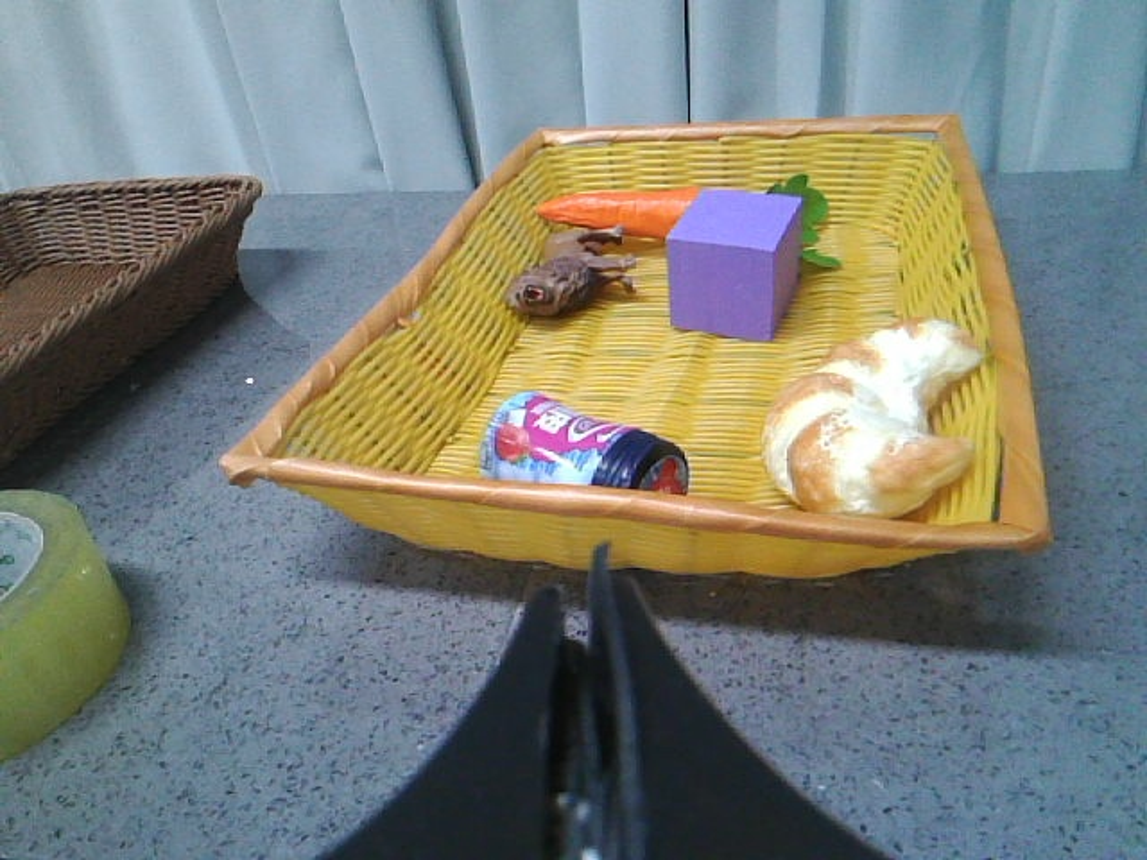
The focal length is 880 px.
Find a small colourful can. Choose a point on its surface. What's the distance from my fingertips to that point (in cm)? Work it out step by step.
Where the fingertips would meet: at (590, 651), depth: about 11.7 cm
Small colourful can: at (540, 443), depth: about 35.7 cm
Forward = object depth - fingertip depth = 35.7 - 11.7 = 24.0 cm
Right of the fingertips: about -1.4 cm
Down from the fingertips: about -1.8 cm
Total distance = sqrt(forward^2 + right^2 + down^2) = sqrt(24.0^2 + (-1.4)^2 + (-1.8)^2) = 24.1 cm
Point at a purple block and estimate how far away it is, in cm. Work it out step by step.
Pixel: (735, 242)
Edges: (727, 334), (738, 191)
Span in the image = sqrt((738 - 727)^2 + (334 - 191)^2) = 143 px
Actual span: about 8.1 cm
Distance = focal length * actual span / span in the image = 880 * 8.1 / 143 = 49.8 cm
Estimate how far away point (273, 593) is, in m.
0.374
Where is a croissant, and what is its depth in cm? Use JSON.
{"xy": [850, 447], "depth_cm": 32.3}
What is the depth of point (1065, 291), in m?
0.526
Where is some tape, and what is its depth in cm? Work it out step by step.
Pixel: (65, 622)
Edges: (65, 500), (65, 719)
Span in the image = 719 - 500 = 219 px
Actual span: about 8.6 cm
Distance = focal length * actual span / span in the image = 880 * 8.6 / 219 = 34.6 cm
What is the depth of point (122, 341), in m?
0.536
